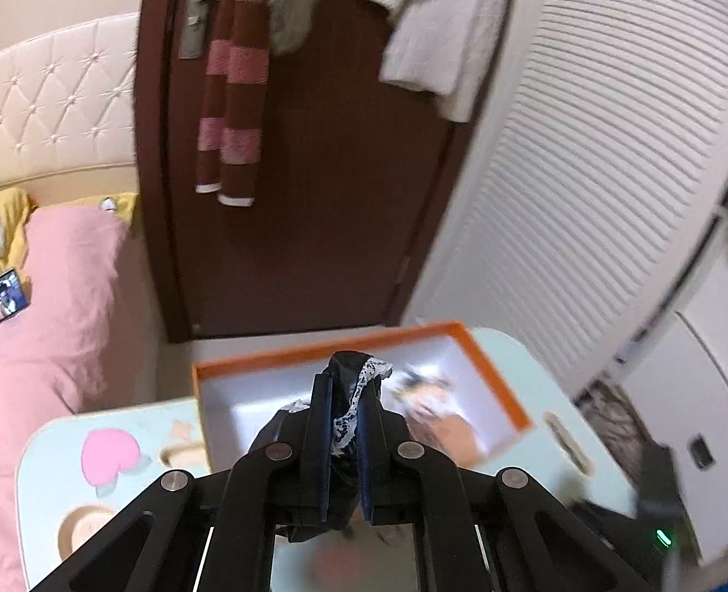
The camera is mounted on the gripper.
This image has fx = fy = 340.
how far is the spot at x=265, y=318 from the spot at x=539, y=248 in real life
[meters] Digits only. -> 0.794
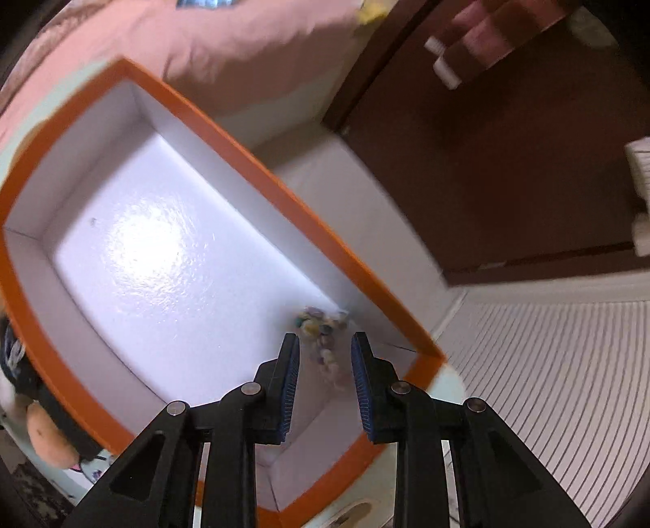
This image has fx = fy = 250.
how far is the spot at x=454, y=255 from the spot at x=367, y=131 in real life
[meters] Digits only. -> 0.506
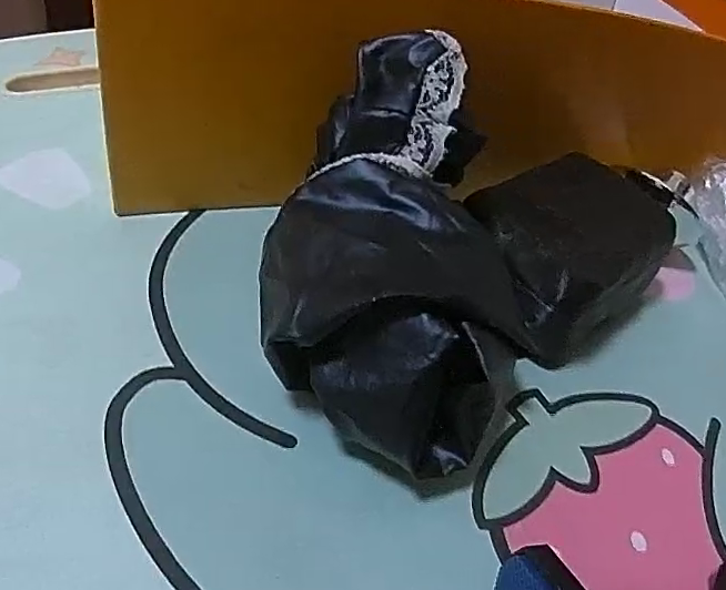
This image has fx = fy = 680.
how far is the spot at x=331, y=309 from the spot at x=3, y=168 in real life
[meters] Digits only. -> 0.132
